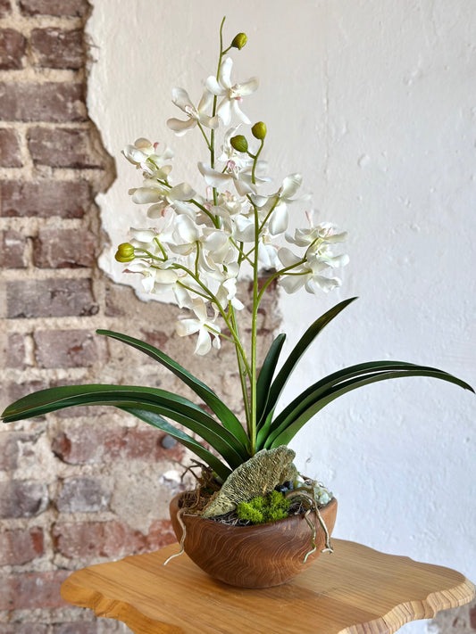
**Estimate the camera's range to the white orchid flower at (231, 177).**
1071 millimetres

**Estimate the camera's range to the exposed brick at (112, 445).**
1490 millimetres

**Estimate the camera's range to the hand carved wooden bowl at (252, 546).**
1062 millimetres

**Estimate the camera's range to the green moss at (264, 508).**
1100 millimetres

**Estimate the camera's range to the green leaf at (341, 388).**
1125 millimetres

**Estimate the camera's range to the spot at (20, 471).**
1473 millimetres

